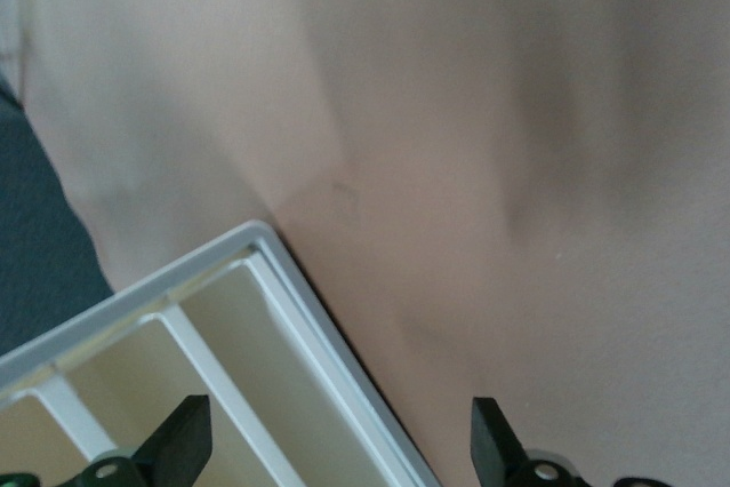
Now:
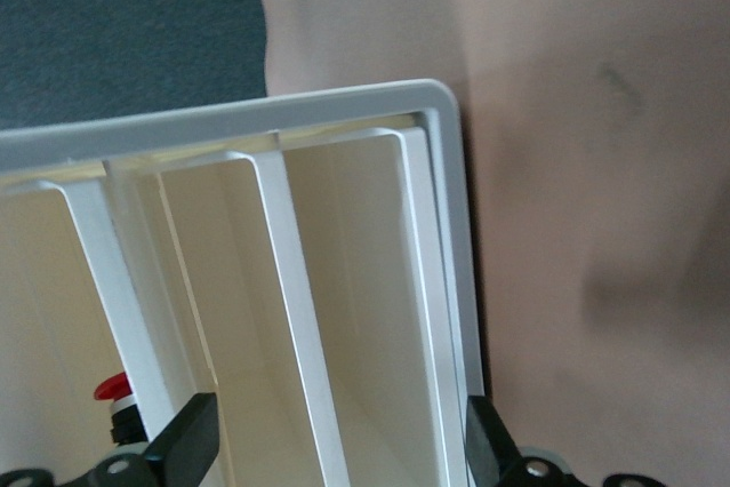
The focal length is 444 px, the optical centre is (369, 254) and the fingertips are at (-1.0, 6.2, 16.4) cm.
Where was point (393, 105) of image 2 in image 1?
[234, 245]
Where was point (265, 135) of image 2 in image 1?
[159, 298]
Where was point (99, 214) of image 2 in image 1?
[68, 395]
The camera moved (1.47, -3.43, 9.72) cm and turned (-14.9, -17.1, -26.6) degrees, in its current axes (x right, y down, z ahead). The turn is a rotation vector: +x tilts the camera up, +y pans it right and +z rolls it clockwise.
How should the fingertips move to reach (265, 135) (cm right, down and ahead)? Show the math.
Match in image 1: (159, 298)
Lens distortion: small
Corrected for the turn = (159, 298) rotated by (14.9, 17.1, 26.6) degrees = (326, 122)
Parallax in x = 326 - 265 = 61 px
Pixels from centre = 326 - 369 = -43 px
Depth = (focal length × move right - pixels from centre × move ahead) / parallax = (444 × 1.47 - (-43) × 9.72) / 61 = (652.68 - (-417.96)) / 61 = 1070.64 / 61 = 17.6 cm
Right of the camera = (x - centre x) × depth / focal length = (265 - 369) × 17.6 / 444 = -4.1 cm
Down from the camera = (y - centre y) × depth / focal length = (135 - 254) × 17.6 / 444 = -4.7 cm
From the fingertips = (right, down, depth) - fingertips = (-4.1, -4.7, 17.6) - (-1.0, 6.2, 16.4) = (-3.1, -10.9, 1.2) cm
If I closed now, would that point be between the fingertips? no
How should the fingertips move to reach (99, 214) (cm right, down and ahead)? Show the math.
Match in image 1: (68, 395)
Lens distortion: small
Corrected for the turn = (68, 395) rotated by (14.9, 17.1, 26.6) degrees = (231, 169)
Parallax in x = 231 - 99 = 132 px
Pixels from centre = 231 - 369 = -138 px
Depth = (focal length × move right - pixels from centre × move ahead) / parallax = (444 × 1.47 - (-138) × 9.72) / 132 = (652.68 - (-1341.36)) / 132 = 1994.04 / 132 = 15.1 cm
Right of the camera = (x - centre x) × depth / focal length = (99 - 369) × 15.1 / 444 = -9.2 cm
Down from the camera = (y - centre y) × depth / focal length = (214 - 254) × 15.1 / 444 = -1.4 cm
From the fingertips = (right, down, depth) - fingertips = (-9.2, -1.4, 15.1) - (-1.0, 6.2, 16.4) = (-8.2, -7.6, -1.3) cm
If I closed now, would that point be between the fingertips? no
